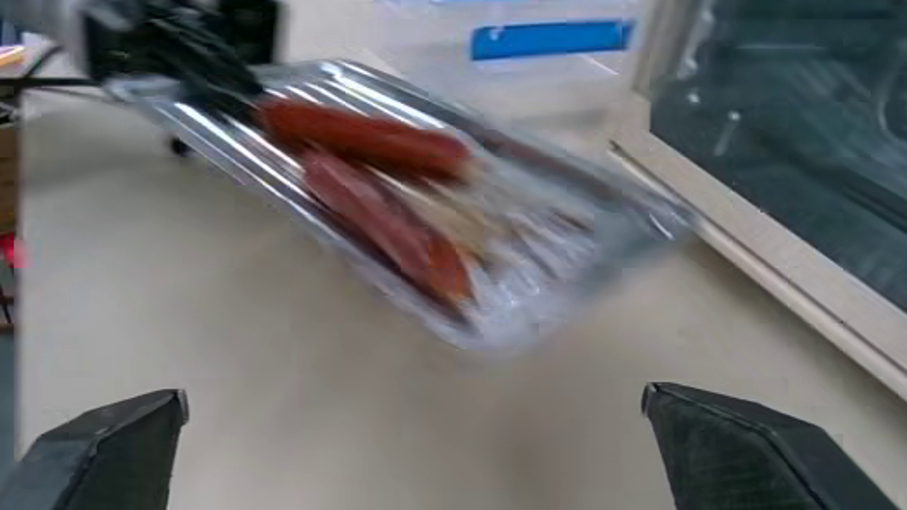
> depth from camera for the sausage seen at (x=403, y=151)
26.7cm.
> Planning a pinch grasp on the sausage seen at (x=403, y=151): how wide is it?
1.8cm.
